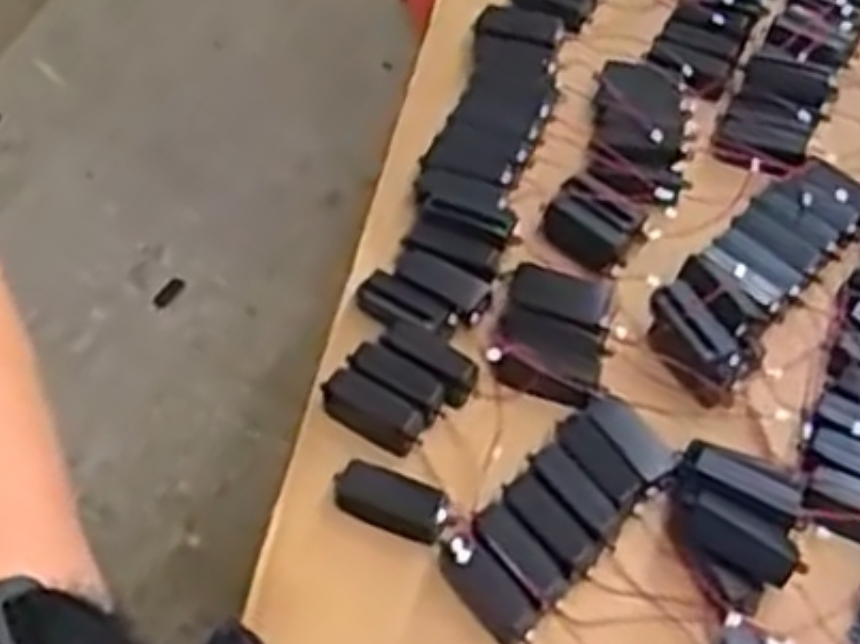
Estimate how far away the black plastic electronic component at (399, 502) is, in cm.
32.3
